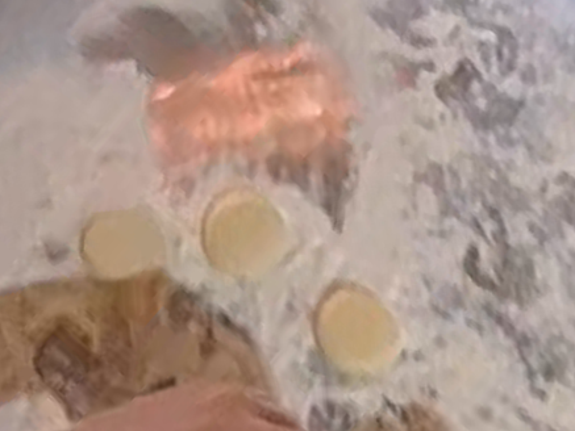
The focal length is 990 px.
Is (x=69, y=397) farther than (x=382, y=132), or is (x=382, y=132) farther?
(x=382, y=132)

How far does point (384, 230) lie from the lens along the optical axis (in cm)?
62.6

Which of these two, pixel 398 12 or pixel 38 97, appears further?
pixel 398 12

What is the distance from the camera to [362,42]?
26.87 inches

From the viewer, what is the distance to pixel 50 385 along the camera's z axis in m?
0.554

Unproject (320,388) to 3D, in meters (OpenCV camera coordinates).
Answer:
(0.019, 0.100, 0.578)

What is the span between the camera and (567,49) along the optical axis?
27.64 inches

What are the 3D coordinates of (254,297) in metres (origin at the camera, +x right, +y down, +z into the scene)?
(-0.020, 0.049, 0.596)

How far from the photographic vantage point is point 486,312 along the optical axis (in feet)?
2.018

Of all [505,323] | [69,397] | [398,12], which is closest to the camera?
[69,397]

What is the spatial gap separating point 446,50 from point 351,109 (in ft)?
0.277

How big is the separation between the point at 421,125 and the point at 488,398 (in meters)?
0.181

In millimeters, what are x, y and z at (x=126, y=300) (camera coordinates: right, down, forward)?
(-95, 50, 579)

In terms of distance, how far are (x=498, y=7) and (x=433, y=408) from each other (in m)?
0.293

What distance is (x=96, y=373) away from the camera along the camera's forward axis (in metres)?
0.563

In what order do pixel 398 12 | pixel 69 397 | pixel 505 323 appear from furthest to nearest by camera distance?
pixel 398 12 > pixel 505 323 > pixel 69 397

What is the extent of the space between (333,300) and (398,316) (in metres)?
0.040

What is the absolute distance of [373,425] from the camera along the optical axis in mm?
577

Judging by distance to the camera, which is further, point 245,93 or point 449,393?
point 245,93

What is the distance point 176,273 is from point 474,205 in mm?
196

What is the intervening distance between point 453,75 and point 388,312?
0.178 metres

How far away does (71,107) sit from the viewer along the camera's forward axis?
0.628 meters

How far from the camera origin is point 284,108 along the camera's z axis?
2.121ft
